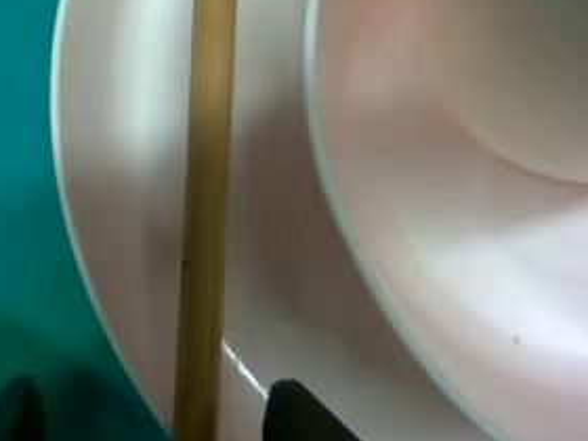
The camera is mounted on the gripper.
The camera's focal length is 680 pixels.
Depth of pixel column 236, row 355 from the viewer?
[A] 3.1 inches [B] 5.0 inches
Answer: B
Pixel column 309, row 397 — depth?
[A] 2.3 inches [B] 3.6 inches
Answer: B
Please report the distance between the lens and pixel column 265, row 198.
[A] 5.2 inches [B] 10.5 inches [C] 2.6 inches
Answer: A
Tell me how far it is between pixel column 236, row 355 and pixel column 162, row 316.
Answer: 0.7 inches
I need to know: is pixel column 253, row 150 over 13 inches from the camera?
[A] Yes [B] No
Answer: B
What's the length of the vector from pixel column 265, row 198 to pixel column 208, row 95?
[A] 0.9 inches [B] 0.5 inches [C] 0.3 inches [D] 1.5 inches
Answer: A
